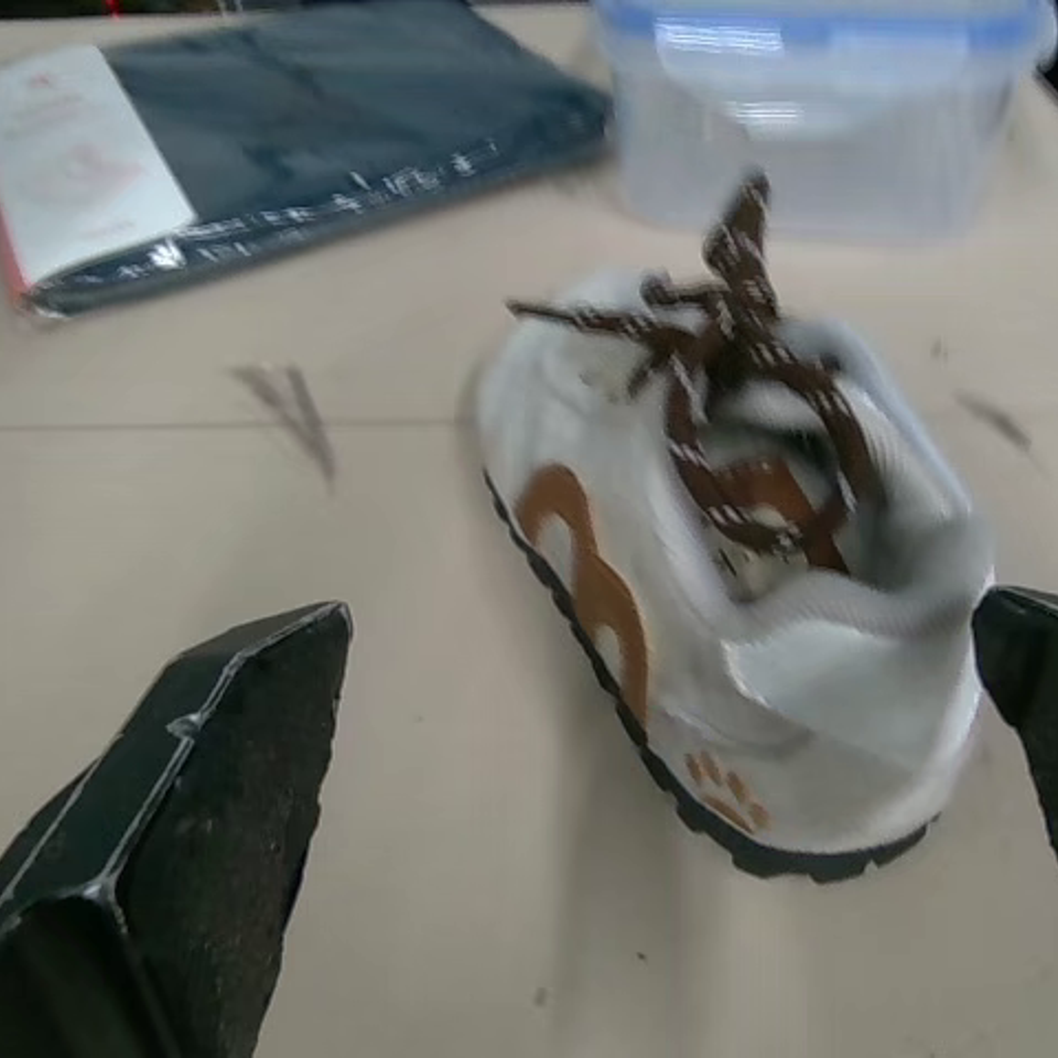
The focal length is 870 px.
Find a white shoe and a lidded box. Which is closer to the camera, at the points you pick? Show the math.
White shoe: pixel (818, 664), depth ≈ 12.1 cm
Lidded box: pixel (827, 109), depth ≈ 25.6 cm
Depths: 12.1 < 25.6
Closer to the camera: white shoe
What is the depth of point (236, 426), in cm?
23.6
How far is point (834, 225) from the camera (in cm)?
28.7
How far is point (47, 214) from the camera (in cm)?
29.5
